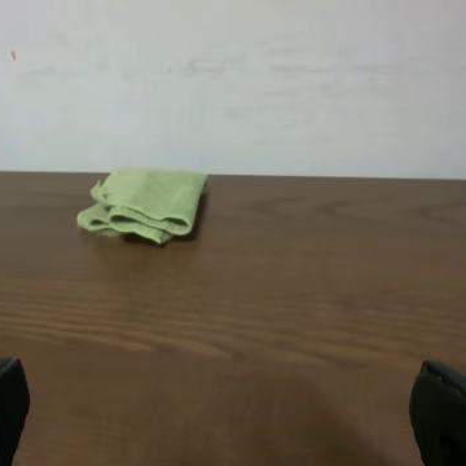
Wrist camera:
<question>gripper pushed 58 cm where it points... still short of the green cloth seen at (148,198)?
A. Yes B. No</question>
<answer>B</answer>
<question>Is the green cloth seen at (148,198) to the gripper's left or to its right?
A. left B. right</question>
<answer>A</answer>
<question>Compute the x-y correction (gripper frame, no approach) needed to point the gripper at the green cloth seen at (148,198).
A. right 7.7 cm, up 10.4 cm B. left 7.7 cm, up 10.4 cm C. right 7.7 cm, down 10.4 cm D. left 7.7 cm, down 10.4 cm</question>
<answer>D</answer>
